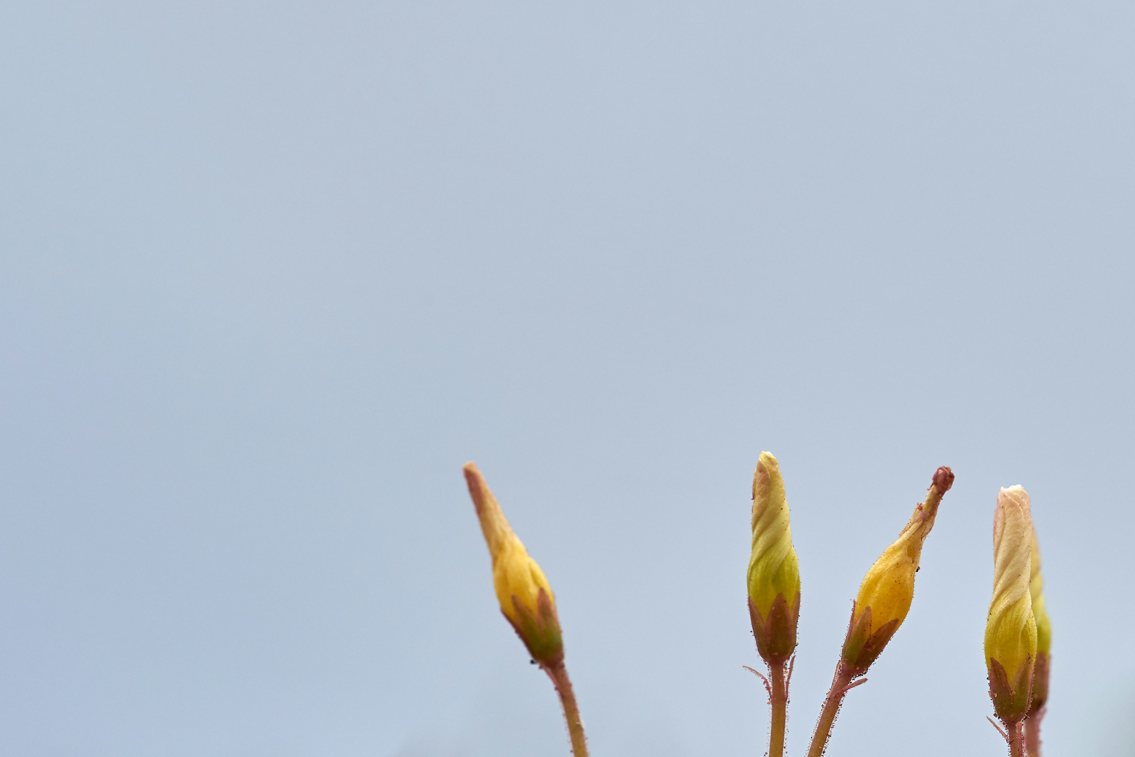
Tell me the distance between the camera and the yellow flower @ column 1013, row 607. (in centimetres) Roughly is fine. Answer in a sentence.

The photo places the yellow flower @ column 1013, row 607 at a depth of 21 centimeters.

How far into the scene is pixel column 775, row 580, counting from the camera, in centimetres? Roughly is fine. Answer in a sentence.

Pixel column 775, row 580 lies at roughly 21 centimeters from the camera.

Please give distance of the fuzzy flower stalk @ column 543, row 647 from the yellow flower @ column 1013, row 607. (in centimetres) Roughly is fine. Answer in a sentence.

The fuzzy flower stalk @ column 543, row 647 and the yellow flower @ column 1013, row 607 sit about 5 centimeters from each other.

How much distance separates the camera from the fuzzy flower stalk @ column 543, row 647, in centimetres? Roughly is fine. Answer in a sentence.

The camera is separated from the fuzzy flower stalk @ column 543, row 647 by 21 centimeters.

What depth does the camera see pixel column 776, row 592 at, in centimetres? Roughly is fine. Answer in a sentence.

The estimated depth of pixel column 776, row 592 from the camera is 21 centimeters.

